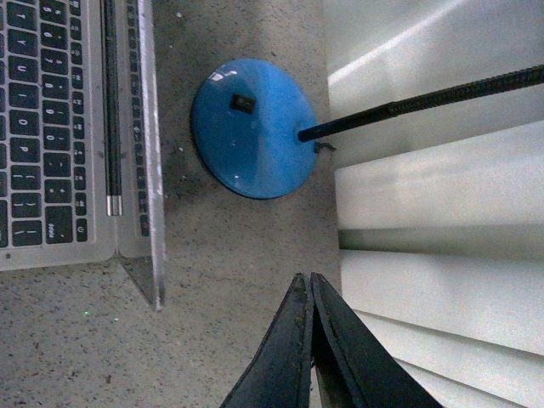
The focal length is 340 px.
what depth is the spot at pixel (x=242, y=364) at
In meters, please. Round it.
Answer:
Approximately 0.32 m.
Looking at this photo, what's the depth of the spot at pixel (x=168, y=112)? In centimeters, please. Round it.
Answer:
Approximately 29 cm.
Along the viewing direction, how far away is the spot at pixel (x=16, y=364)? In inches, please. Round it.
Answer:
Approximately 9 in.
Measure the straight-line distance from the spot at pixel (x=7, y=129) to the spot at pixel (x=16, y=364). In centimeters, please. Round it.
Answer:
Approximately 16 cm.
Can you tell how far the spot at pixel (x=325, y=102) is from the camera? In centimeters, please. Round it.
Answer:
Approximately 40 cm.
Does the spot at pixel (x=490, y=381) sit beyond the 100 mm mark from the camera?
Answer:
Yes.
